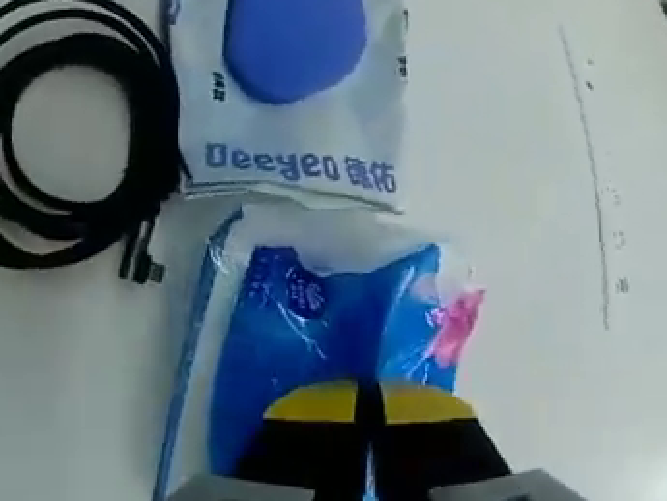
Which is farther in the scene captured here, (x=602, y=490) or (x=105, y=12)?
(x=602, y=490)

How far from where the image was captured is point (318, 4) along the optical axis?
216 mm

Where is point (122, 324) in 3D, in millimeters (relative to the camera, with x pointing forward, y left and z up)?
(170, 98, -36)

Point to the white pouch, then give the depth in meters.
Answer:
(294, 37), 0.208 meters

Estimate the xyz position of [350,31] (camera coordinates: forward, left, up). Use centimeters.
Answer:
(22.4, -0.9, 13.3)

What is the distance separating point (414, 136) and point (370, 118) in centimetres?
4.1

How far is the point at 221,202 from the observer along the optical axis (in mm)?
196

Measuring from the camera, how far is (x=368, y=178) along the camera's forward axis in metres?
0.217

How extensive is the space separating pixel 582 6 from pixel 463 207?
41.2 cm

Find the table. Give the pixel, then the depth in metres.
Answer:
[557, 0], 0.372 metres

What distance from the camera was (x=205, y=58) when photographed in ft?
0.622

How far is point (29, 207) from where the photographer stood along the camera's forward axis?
0.148 metres

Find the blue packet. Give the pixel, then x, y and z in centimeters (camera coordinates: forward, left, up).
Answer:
[325, 327], at (13.6, 0.3, -2.6)

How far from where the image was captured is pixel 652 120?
1.471ft

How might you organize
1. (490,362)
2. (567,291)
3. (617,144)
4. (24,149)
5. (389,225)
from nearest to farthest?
(24,149)
(389,225)
(490,362)
(567,291)
(617,144)

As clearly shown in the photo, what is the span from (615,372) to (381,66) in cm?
36.3

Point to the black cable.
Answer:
(35, 153)

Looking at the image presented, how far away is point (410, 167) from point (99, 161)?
178 millimetres

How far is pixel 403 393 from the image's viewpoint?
104 millimetres

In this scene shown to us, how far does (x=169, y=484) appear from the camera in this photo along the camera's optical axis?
0.165 metres

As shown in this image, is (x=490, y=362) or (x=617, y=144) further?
(x=617, y=144)
